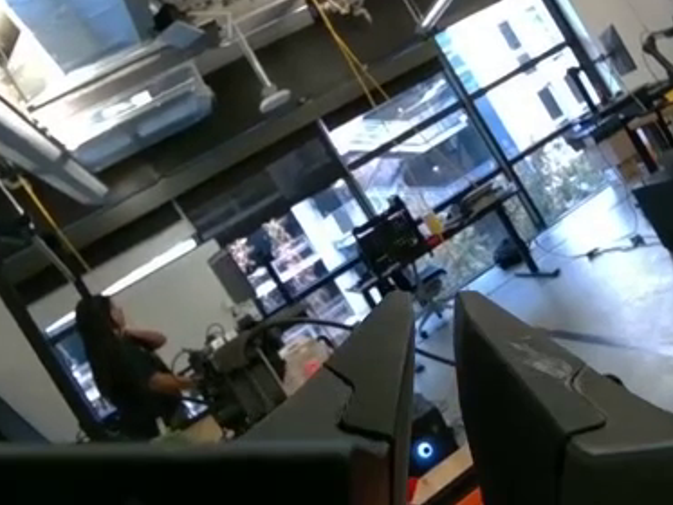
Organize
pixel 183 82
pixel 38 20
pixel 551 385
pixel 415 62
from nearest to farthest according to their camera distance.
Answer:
pixel 551 385
pixel 38 20
pixel 183 82
pixel 415 62

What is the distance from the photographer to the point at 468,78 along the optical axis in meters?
3.948

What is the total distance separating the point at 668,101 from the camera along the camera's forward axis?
2.986 meters

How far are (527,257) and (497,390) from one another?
12.827 feet

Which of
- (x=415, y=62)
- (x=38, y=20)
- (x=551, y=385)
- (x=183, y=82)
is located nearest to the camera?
(x=551, y=385)

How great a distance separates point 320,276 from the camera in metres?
3.823

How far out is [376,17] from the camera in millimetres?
4048

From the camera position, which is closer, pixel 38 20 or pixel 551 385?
pixel 551 385

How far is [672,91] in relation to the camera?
3.076 m

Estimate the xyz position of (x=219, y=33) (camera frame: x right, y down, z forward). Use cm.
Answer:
(-63.6, -120.5, 320.5)

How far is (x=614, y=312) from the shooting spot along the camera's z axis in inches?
108.67

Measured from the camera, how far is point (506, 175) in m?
3.917

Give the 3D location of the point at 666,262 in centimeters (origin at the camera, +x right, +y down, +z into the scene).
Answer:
(173.3, 5.4, 291.4)

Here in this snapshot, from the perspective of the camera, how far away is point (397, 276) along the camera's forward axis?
142.84 inches

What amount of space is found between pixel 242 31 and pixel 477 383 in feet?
13.070

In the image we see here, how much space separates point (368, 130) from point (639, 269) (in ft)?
6.336

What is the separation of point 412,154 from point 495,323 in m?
3.944

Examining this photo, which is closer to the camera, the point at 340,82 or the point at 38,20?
the point at 38,20

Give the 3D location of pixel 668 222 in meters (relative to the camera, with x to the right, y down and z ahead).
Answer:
(1.798, -0.159, 2.995)

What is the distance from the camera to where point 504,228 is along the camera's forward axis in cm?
386.3

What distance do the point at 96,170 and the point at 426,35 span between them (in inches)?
94.27

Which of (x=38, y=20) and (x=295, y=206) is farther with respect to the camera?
(x=295, y=206)

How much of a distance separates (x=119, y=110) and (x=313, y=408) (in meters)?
3.586
